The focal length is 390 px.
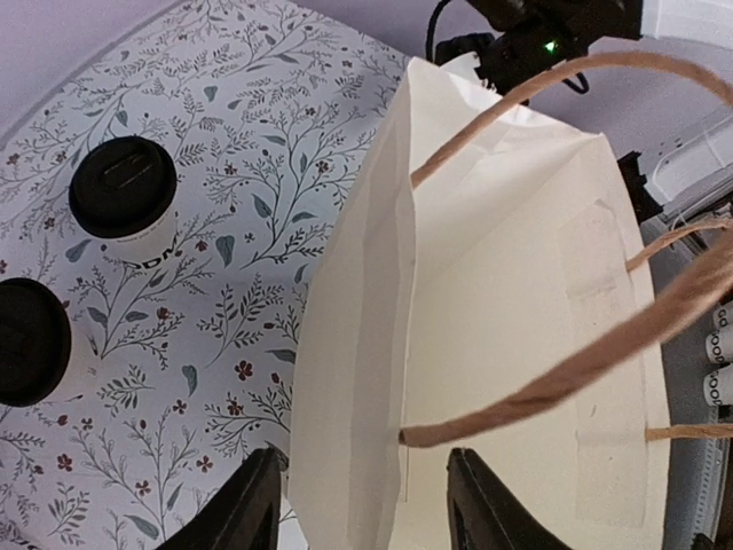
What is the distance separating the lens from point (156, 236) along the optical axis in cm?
28.6

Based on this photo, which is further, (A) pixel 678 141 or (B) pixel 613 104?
(B) pixel 613 104

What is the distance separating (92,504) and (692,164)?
709mm

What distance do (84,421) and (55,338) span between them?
128 millimetres

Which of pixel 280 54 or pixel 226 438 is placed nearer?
pixel 226 438

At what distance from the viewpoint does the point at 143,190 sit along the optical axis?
246mm

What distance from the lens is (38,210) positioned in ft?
1.058

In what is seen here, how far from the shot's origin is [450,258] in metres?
0.279

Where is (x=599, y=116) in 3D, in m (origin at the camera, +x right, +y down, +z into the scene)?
(0.423, -0.274, 0.576)

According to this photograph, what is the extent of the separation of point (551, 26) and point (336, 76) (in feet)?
1.033

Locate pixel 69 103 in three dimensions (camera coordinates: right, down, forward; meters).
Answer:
(-0.385, -0.217, 0.379)

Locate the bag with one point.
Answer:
(504,345)

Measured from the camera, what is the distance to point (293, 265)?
1.266ft

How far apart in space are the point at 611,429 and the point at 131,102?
55.7 cm

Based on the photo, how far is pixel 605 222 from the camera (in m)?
0.167

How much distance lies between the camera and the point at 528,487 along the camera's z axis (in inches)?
6.45

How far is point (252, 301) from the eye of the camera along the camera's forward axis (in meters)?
0.359
